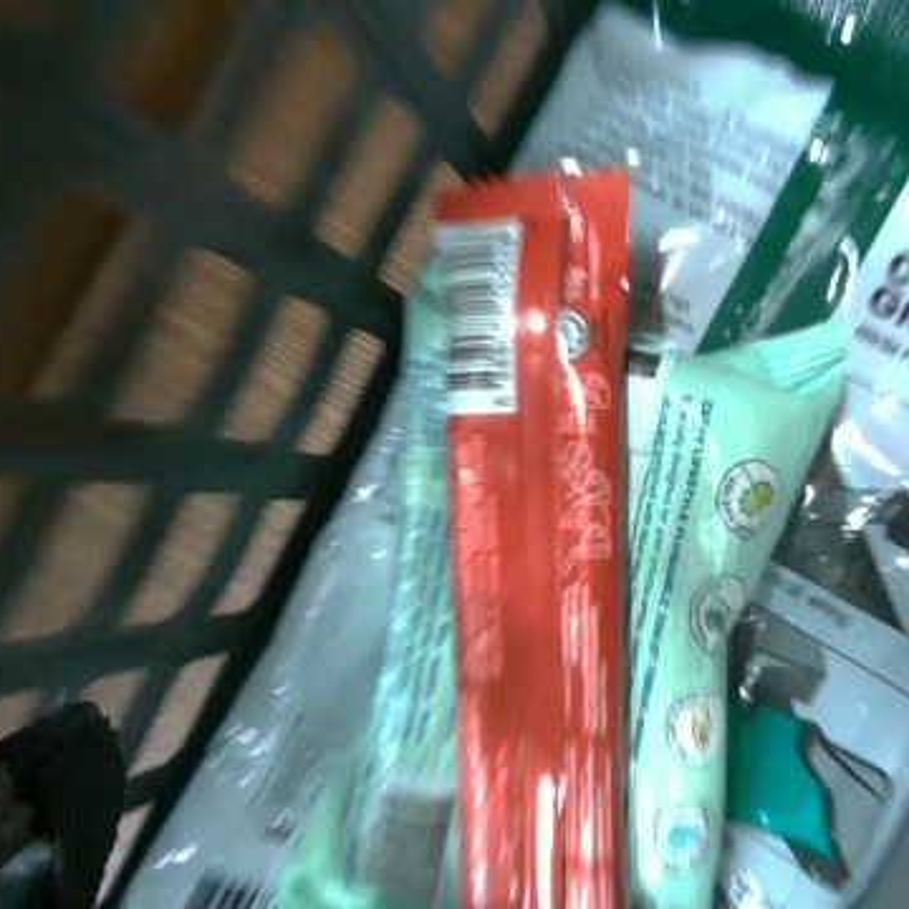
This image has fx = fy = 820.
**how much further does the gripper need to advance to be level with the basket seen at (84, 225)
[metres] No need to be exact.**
Close to 0.03 metres.

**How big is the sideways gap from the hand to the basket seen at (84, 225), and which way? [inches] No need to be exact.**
2 inches to the left.

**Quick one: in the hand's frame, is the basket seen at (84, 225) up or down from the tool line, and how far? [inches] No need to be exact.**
It's 2 inches up in the gripper's frame.

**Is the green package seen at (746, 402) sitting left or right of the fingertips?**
For the green package seen at (746, 402), it's right.

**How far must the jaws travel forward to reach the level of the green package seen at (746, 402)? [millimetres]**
Looks like 62 millimetres.

